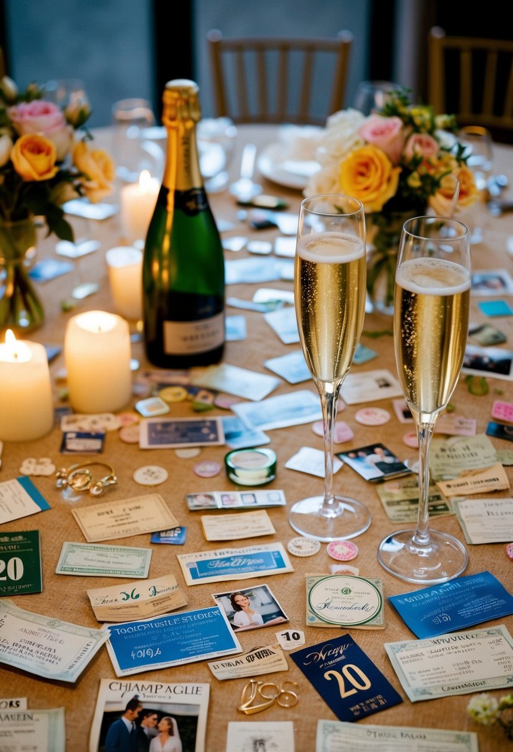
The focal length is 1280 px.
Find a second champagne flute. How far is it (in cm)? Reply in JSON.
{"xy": [331, 338], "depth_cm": 94.8}
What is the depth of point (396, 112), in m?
1.262
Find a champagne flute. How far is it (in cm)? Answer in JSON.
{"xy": [429, 373], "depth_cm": 91.1}
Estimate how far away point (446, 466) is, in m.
1.075
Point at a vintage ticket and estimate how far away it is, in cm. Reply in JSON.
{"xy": [234, 564], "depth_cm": 96.3}
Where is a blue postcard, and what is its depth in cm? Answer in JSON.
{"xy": [170, 640], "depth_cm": 89.5}
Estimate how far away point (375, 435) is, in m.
1.122
